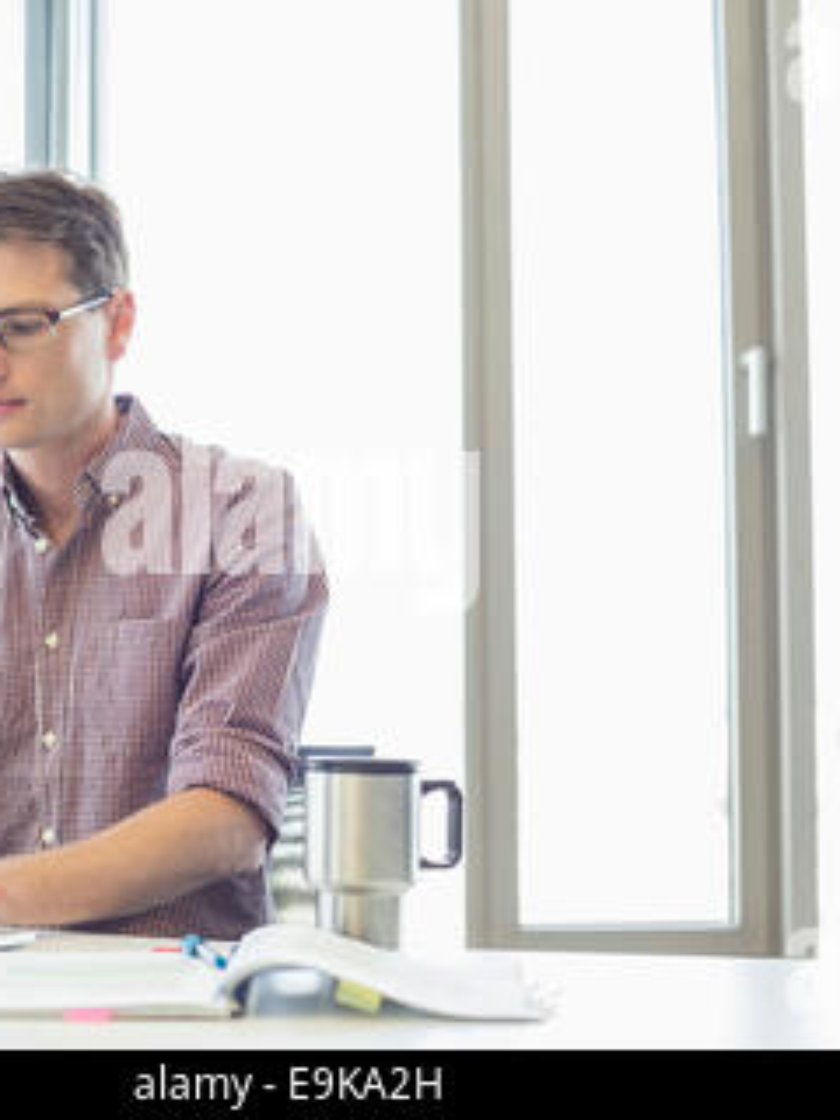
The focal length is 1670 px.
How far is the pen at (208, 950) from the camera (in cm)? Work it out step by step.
Opposite edges: (182, 940), (229, 963)
Real size parallel to the image plane ~ 3.7 cm
Apparent size = sqrt((229 - 182)**2 + (963 - 940)**2) = 52 px
Depth = focal length * real size / apparent size = 1670 * 3.7 / 52 = 118.8 cm
